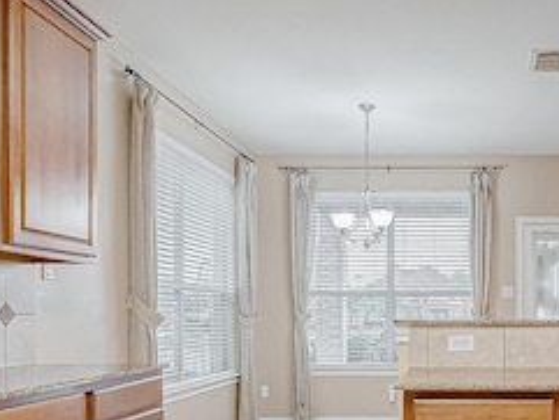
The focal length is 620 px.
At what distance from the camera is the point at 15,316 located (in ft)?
10.8

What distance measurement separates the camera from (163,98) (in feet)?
15.6

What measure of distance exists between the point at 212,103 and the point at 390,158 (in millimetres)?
1976

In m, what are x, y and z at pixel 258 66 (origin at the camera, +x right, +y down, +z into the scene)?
(-0.06, -0.89, 4.32)

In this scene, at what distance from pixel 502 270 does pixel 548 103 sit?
2.03 meters

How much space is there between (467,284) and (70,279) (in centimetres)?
376

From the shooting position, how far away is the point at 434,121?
17.0 feet

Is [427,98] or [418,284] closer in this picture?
[427,98]

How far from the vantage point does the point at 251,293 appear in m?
5.91

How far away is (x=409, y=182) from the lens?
632 centimetres

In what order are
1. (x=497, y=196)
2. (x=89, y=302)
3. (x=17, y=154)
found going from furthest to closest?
(x=497, y=196), (x=89, y=302), (x=17, y=154)

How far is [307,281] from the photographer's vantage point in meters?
6.26

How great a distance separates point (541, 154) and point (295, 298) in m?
2.86

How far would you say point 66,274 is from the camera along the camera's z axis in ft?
12.0

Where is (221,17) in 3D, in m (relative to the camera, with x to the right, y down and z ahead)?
(-0.24, -0.99, 3.67)

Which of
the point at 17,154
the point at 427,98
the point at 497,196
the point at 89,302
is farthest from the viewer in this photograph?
the point at 497,196

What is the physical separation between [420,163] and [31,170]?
4.11 m

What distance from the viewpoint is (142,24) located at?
3885 millimetres

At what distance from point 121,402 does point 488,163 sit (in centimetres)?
444

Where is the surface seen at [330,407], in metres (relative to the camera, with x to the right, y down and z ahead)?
(0.53, 1.99, 6.18)

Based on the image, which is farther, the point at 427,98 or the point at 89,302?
the point at 427,98

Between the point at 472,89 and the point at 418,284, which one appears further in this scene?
the point at 418,284

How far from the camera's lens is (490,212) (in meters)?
5.98
